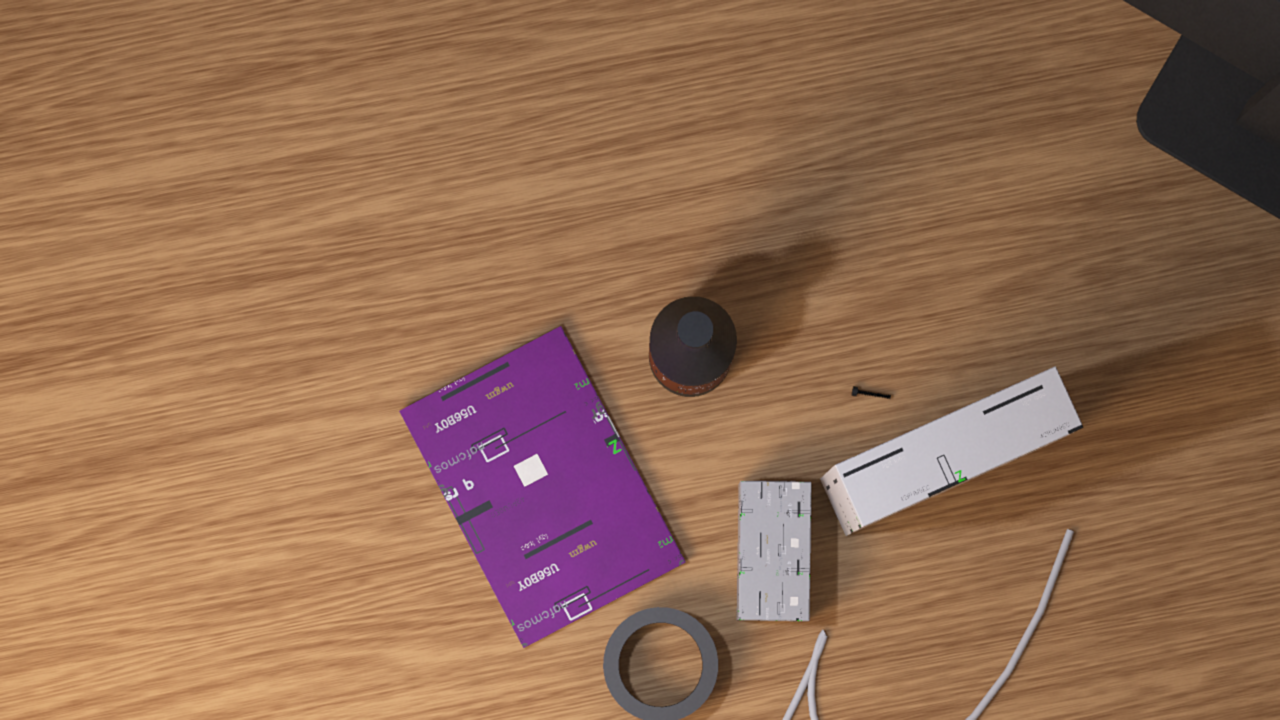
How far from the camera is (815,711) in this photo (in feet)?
11.940

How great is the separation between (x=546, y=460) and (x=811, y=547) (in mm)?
254

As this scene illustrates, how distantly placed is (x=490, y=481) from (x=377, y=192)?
0.286m

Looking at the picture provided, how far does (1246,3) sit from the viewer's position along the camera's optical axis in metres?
3.338

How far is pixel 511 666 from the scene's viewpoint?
364.8 cm

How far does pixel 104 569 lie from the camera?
3.654 m

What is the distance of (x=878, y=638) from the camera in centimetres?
365.0

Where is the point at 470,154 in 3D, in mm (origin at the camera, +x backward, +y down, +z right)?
(-3682, -188, -155)

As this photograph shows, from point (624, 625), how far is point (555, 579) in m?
0.081

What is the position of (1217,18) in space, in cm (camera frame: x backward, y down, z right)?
(-344.8, -29.3, 49.6)

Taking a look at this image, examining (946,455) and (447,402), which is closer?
(946,455)

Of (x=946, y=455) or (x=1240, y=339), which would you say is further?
(x=1240, y=339)

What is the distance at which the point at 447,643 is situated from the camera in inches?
143.68

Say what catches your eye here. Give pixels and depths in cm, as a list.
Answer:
- bottle [692,346]: 336.7 cm
- box [951,451]: 339.2 cm

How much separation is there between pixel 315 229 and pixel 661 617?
478mm

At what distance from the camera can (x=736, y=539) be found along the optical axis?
3657 mm

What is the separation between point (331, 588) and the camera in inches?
143.81
